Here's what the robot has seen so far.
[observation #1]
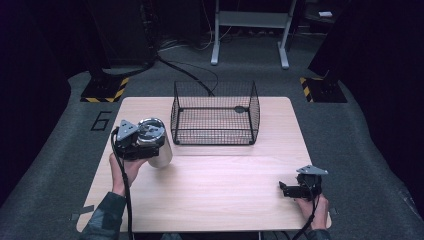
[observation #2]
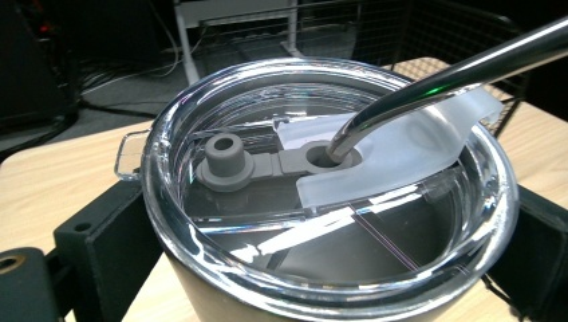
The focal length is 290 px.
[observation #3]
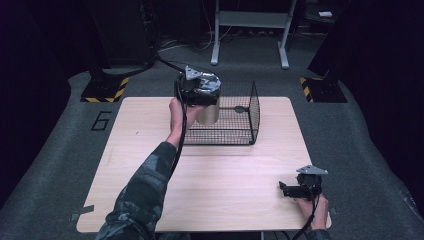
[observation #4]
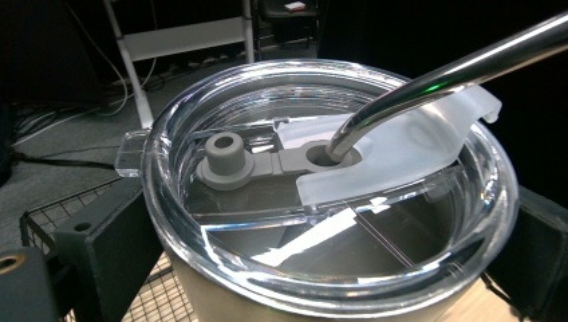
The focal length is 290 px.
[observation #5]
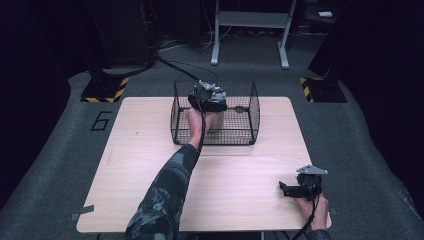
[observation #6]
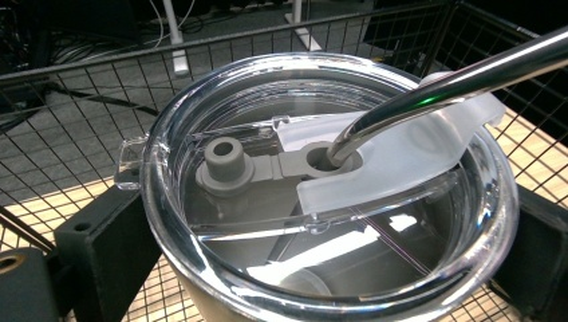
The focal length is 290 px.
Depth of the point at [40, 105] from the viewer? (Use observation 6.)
That's 4.4 feet.
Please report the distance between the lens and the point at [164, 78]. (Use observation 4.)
The point at [164, 78] sits about 6.7 feet away.
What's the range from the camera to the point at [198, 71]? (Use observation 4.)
That's 7.0 feet.
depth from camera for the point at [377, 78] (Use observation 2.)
0.5 feet.
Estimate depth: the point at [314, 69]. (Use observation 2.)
It's 0.5 feet away.
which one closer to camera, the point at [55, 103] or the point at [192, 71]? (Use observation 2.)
The closer one is the point at [55, 103].
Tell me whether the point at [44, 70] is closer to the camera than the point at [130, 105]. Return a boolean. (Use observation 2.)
true
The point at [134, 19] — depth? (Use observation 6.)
About 4.6 feet from the camera.
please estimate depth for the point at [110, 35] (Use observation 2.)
Maybe 5.5 feet.
